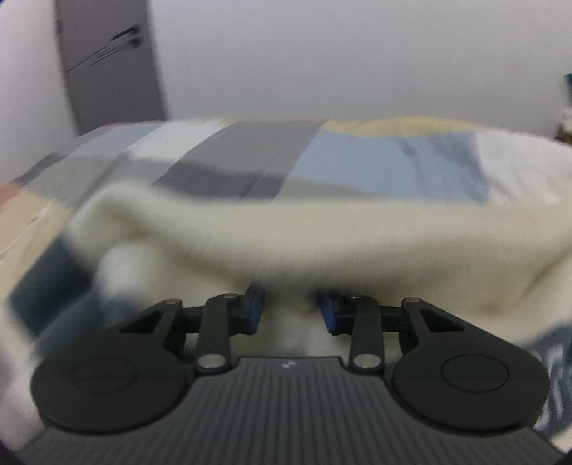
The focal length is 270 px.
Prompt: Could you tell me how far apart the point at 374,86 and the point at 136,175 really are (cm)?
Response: 76.9 cm.

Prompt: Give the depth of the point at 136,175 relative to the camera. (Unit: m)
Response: 0.324 m.

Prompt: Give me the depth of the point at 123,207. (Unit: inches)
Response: 5.8 in.

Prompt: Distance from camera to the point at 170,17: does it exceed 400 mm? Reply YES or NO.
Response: YES.

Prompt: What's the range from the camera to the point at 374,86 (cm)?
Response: 76.4 cm.

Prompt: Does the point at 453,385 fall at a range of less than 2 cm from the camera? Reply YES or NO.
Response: NO.

